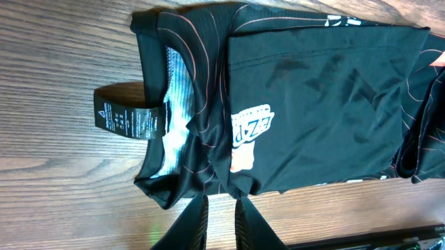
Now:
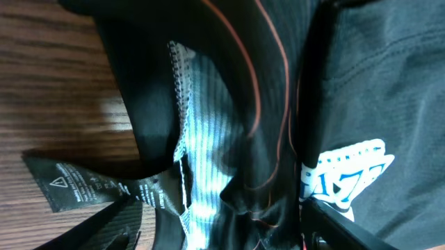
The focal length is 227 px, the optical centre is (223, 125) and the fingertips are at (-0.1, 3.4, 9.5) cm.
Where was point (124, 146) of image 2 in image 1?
[138, 93]
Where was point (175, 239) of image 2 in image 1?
[158, 156]
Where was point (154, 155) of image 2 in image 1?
[152, 99]
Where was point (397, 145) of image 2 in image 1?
[275, 107]
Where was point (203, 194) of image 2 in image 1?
[176, 127]
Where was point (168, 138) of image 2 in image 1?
[161, 91]
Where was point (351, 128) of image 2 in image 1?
[251, 96]
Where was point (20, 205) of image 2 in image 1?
[79, 119]
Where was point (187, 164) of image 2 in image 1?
[169, 107]
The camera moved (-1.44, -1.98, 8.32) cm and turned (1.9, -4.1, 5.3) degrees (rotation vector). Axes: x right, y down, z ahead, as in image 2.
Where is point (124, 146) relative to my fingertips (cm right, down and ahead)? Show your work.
Same point in image 1: (138, 93)
Lens distortion: small
Without the rotation = (138, 93) rotated by (-1.9, 4.1, -5.3) degrees = (154, 108)
Shift in y = 108 - 146 = -38 px
Pixels from centre = 108 - 125 = -17 px
Depth = (focal length * move down - pixels from centre * move ahead) / shift = (227 * (-1.98) - (-17) * 8.32) / (-38) = (-449.46 - (-141.44)) / (-38) = -308.02 / (-38) = 8.1 cm
Right of the camera = (x - centre x) * depth / focal length = (124 - 223) * 8.1 / 227 = -3.5 cm
Down from the camera = (y - centre y) * depth / focal length = (146 - 125) * 8.1 / 227 = 0.7 cm
From the fingertips = (right, down, depth) - fingertips = (-3.5, 0.7, 8.1) - (-0.1, 3.4, 9.5) = (-3.4, -2.7, -1.4) cm
If I closed now, would that point be between the fingertips? no
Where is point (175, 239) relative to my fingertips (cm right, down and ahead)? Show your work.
Same point in image 1: (158, 156)
Lens distortion: small
Without the rotation = (158, 156) rotated by (-1.9, 4.1, -5.3) degrees = (178, 168)
Shift in y = 168 - 239 = -71 px
Pixels from centre = 168 - 125 = 43 px
Depth = (focal length * move down - pixels from centre * move ahead) / shift = (227 * (-1.98) - 43 * 8.32) / (-71) = (-449.46 - 357.76) / (-71) = -807.22 / (-71) = 11.4 cm
Right of the camera = (x - centre x) * depth / focal length = (175 - 223) * 11.4 / 227 = -2.4 cm
Down from the camera = (y - centre y) * depth / focal length = (239 - 125) * 11.4 / 227 = 5.7 cm
From the fingertips = (right, down, depth) - fingertips = (-2.4, 5.7, 11.4) - (-0.1, 3.4, 9.5) = (-2.3, 2.3, 1.9) cm
If I closed now, would that point be between the fingertips? no
